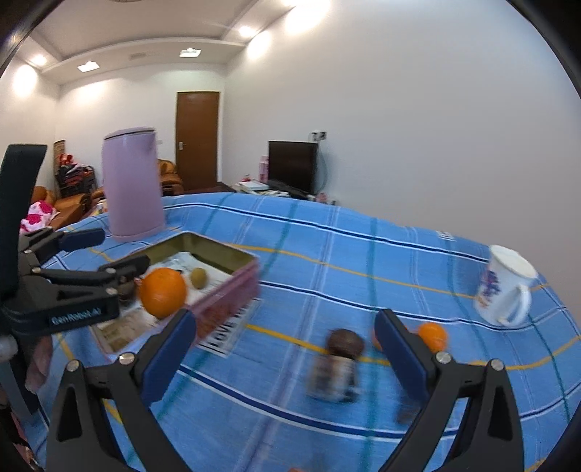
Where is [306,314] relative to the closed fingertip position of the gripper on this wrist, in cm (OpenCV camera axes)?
(2.4, 3.7, 11.0)

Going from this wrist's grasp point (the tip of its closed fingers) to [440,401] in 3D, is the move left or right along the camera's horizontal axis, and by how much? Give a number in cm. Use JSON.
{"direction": "right", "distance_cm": 4.6}

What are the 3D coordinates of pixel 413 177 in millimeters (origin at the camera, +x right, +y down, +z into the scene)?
(802, -443, 1165)

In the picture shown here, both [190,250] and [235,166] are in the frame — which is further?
[235,166]

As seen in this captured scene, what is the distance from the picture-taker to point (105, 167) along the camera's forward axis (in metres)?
0.320

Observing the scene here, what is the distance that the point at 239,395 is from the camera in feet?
0.484

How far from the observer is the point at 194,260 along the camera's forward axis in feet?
1.078

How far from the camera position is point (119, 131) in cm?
29.2

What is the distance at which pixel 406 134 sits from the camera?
111.3 cm

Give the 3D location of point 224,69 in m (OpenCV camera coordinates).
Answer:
(-1.223, -3.701, 3.374)

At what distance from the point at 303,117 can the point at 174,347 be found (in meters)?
2.259

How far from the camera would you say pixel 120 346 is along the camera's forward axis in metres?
0.165

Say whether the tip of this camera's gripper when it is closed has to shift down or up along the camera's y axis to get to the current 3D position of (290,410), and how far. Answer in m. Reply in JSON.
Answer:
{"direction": "down", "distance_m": 0.088}

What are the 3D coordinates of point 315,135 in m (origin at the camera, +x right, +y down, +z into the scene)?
(0.281, -0.996, 1.773)

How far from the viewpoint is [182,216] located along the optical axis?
463 millimetres

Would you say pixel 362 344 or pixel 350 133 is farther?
pixel 350 133

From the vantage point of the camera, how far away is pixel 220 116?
151.24 inches

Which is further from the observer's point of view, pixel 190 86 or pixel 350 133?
pixel 190 86

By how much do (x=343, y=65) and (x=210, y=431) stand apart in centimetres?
209.9

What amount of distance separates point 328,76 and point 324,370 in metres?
2.103

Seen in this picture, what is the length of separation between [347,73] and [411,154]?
34.65 inches

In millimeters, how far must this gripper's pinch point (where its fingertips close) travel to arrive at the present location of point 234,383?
91

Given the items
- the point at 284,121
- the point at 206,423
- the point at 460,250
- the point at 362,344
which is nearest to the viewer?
the point at 206,423

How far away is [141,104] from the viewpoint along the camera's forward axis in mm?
2867

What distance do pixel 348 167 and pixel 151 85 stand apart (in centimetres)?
407.2

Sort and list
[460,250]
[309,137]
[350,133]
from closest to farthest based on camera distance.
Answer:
1. [460,250]
2. [350,133]
3. [309,137]

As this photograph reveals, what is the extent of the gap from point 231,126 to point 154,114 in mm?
1589
